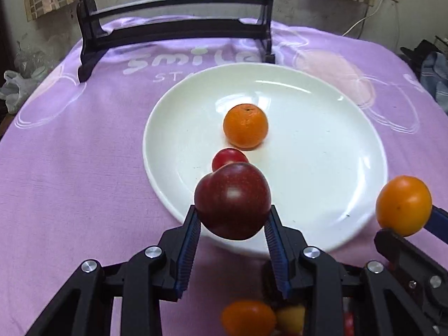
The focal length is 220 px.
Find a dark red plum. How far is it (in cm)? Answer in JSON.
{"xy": [232, 200], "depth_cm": 9.6}
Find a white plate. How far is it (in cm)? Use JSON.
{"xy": [323, 166], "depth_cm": 21.6}
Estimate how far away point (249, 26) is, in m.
0.340
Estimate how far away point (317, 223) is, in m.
0.176
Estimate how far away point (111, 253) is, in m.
0.153
